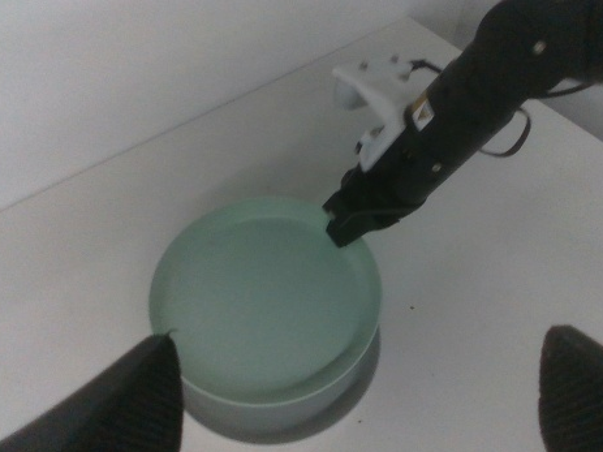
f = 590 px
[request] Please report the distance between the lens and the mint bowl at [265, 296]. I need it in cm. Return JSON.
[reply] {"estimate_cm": 50.1}
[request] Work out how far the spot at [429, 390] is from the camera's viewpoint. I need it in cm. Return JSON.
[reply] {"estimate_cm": 51.0}
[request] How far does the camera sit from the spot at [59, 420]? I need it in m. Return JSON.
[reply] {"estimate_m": 0.087}
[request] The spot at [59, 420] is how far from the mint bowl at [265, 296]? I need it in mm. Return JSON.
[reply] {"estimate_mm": 415}
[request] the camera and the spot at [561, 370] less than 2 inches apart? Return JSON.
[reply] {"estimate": false}
